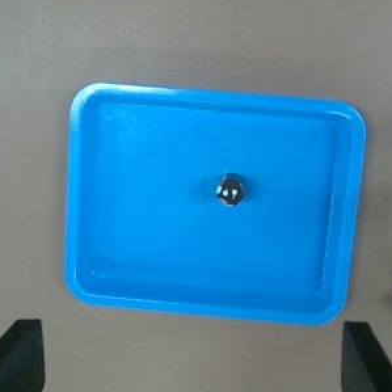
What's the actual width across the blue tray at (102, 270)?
336 millimetres.
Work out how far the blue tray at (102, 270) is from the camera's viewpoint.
627 millimetres.
